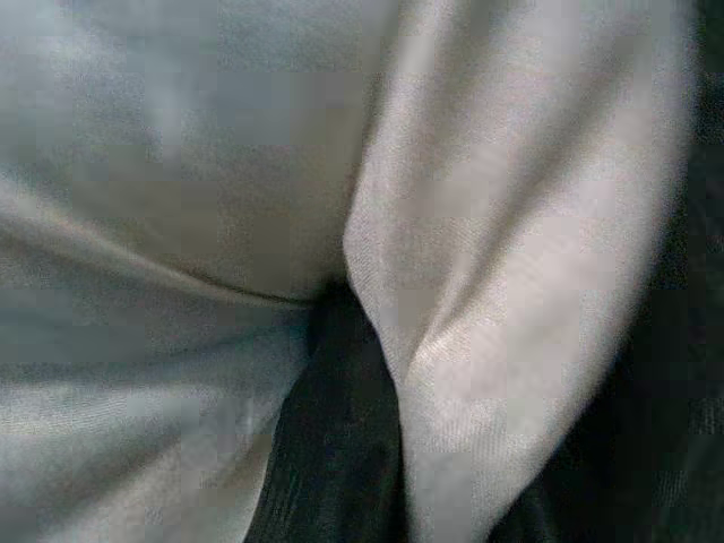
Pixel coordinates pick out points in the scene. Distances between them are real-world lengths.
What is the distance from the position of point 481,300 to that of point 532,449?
0.018 metres

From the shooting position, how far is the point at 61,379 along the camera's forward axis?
0.231ft

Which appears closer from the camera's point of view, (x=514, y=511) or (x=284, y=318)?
(x=514, y=511)

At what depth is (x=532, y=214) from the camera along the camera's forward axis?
0.056 meters

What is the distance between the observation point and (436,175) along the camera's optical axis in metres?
0.057

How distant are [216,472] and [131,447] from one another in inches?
0.54

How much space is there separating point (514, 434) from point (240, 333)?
1.75 inches

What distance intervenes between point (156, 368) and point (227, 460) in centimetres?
1.9

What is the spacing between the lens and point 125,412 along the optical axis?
0.072 metres

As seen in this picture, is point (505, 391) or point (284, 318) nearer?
point (505, 391)

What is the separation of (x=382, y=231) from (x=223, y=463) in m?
0.048

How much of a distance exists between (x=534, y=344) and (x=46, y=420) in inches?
2.82

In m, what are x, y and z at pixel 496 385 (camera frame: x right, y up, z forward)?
(0.016, -0.014, 0.056)

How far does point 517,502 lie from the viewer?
0.177 feet

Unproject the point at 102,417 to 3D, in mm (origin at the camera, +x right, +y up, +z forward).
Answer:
(-40, -23, 71)

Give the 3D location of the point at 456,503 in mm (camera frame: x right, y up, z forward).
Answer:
(11, -28, 55)

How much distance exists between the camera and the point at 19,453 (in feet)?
0.229

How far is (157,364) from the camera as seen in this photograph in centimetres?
7.3

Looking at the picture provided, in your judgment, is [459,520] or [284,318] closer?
[459,520]

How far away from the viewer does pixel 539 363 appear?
5.5cm

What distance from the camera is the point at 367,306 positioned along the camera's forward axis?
0.207 ft
